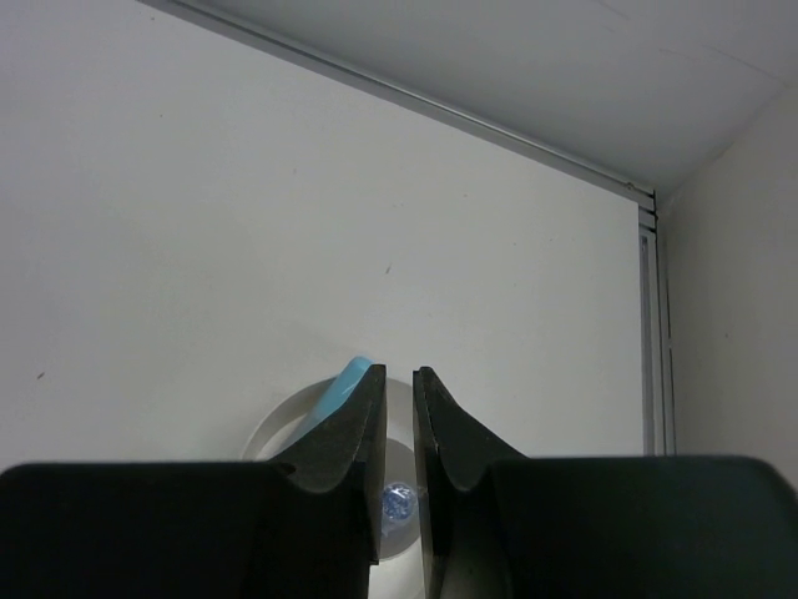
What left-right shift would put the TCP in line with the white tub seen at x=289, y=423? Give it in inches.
Left by 2.7 inches
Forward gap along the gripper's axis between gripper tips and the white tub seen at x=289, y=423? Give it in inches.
2.4 inches
